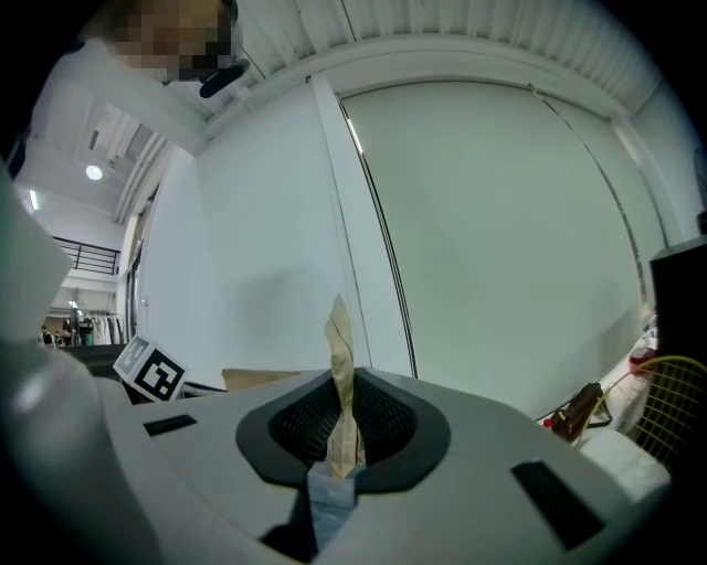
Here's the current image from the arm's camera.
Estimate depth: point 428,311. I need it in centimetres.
52.0
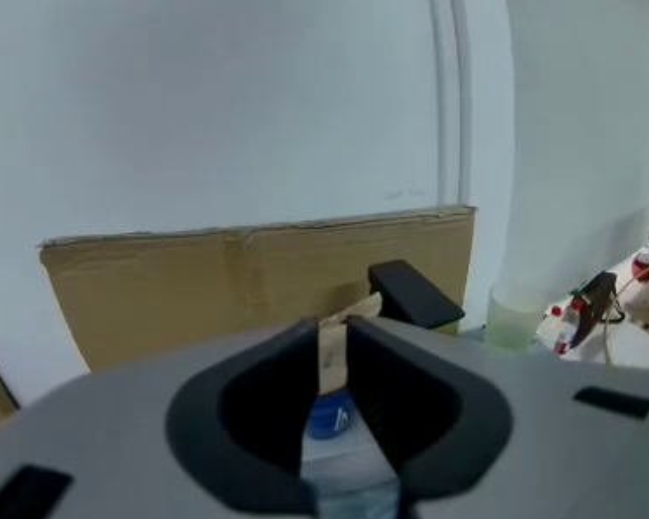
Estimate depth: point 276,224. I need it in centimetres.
30.7
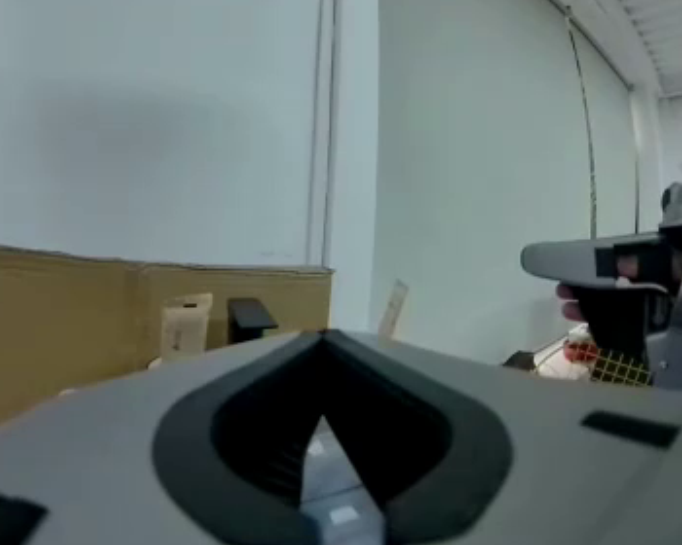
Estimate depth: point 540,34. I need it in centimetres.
108.0
